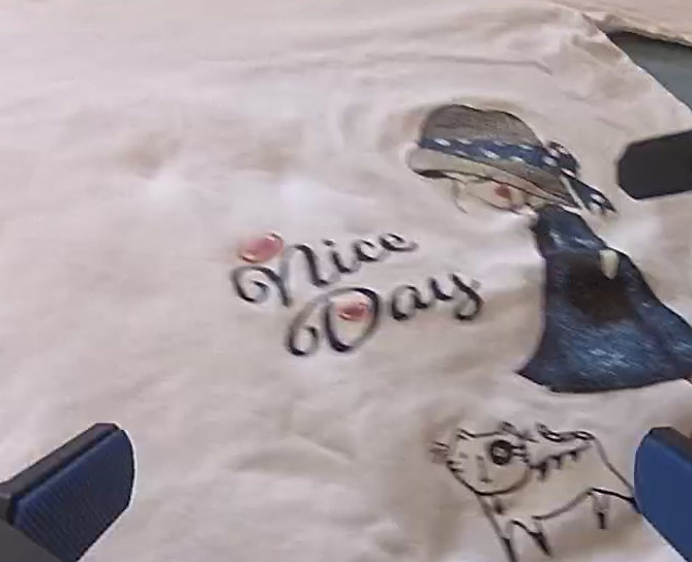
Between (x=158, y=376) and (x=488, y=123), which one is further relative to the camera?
(x=488, y=123)

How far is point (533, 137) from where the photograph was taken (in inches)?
12.49

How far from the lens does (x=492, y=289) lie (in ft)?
0.83

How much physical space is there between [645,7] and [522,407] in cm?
32.7

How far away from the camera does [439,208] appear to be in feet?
0.92

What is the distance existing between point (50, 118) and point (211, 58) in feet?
0.27

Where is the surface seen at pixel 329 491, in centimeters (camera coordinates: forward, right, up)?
(19.7, -0.5, -5.5)

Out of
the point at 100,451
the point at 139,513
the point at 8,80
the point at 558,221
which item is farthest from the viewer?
the point at 8,80

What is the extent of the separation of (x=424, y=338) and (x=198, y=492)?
0.08 metres

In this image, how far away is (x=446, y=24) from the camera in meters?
0.38

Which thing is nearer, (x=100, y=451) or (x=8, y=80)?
(x=100, y=451)

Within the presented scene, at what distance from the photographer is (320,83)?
0.33 m

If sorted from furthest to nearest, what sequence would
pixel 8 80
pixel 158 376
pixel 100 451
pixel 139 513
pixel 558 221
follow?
pixel 8 80 > pixel 558 221 > pixel 158 376 > pixel 139 513 > pixel 100 451

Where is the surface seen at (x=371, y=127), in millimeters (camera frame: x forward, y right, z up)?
(312, 10, 63)

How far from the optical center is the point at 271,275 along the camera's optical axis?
0.25 meters

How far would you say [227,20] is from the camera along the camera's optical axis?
1.213ft

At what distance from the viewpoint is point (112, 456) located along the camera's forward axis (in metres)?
0.13

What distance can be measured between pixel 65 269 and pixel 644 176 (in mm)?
186

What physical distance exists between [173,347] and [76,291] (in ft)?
0.13

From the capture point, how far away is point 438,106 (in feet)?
1.08

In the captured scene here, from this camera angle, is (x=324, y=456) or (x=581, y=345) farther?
(x=581, y=345)

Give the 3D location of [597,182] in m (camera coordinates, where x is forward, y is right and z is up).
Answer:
(0.304, 0.103, 0.040)

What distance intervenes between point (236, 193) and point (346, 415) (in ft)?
0.33
